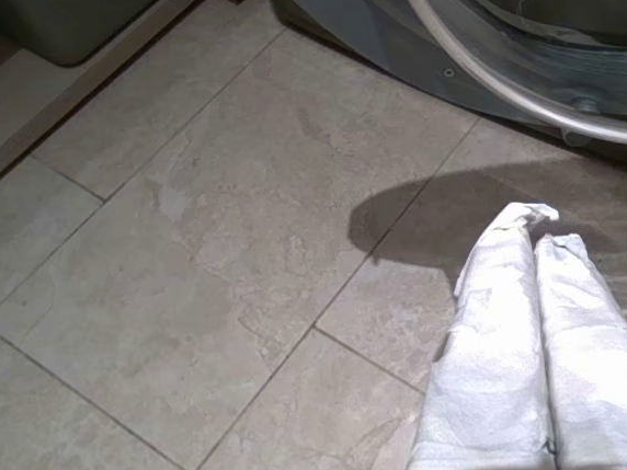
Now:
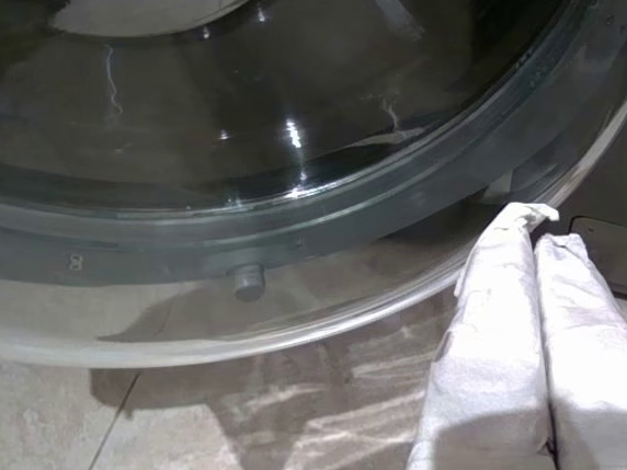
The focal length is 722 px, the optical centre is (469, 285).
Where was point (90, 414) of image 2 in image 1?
[343, 252]
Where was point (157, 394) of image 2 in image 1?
[402, 250]
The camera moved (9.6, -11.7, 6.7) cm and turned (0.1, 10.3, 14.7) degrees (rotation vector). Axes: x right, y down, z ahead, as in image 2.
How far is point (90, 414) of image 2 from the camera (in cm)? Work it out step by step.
Match in image 1: (343, 252)
Lens distortion: small
Corrected for the turn = (343, 252) rotated by (-0.1, -10.3, -14.7) degrees = (200, 303)
Shift in y = 303 - 414 = -111 px
Pixels from centre = 303 - 285 = 18 px
Depth = (focal length × move down - pixels from centre × move ahead) / shift = (722 × (-11.7) - 18 × 6.7) / (-111) = (-8447.4 - 120.6) / (-111) = -8568 / (-111) = 77.2 cm
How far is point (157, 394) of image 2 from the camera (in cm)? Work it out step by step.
Match in image 1: (402, 250)
Lens distortion: small
Corrected for the turn = (402, 250) rotated by (-0.1, -10.3, -14.7) degrees = (262, 286)
Shift in y = 286 - 394 = -108 px
Pixels from centre = 286 - 285 = 1 px
Depth = (focal length × move down - pixels from centre × move ahead) / shift = (722 × (-11.7) - 1 × 6.7) / (-108) = (-8447.4 - 6.7) / (-108) = -8454.1 / (-108) = 78.3 cm
